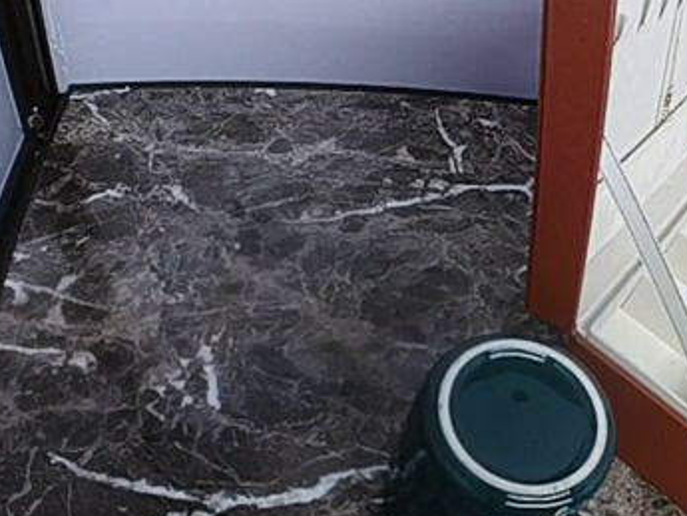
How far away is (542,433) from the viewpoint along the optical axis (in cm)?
24.7

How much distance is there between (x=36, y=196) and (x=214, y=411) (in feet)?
0.663

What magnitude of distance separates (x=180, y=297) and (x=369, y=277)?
4.31 inches

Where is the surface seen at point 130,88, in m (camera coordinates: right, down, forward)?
(-0.165, -0.132, 0.503)

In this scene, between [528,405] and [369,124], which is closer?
[528,405]

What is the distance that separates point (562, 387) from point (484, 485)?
5.6 cm

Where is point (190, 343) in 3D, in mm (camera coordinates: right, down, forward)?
(-83, 45, 360)

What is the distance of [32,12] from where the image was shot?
45.6 centimetres

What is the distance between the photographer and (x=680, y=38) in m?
0.324

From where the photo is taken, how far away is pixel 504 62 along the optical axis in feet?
1.723

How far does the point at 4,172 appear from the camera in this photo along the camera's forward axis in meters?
0.474

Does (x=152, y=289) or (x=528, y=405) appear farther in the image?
(x=152, y=289)

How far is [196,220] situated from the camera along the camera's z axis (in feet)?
1.372

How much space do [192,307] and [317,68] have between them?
24.0 cm

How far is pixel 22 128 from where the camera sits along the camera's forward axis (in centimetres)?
50.2

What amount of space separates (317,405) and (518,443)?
126mm

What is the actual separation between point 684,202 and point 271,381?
0.873 ft

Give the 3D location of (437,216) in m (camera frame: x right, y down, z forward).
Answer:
(0.060, -0.027, 0.437)

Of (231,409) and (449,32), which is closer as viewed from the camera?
(231,409)

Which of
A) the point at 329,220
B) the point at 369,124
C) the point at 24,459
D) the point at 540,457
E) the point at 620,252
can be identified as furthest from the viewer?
the point at 369,124

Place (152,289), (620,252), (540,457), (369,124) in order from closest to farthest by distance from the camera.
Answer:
(540,457)
(620,252)
(152,289)
(369,124)

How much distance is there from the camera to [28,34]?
455 millimetres

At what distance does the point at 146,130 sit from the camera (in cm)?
47.0
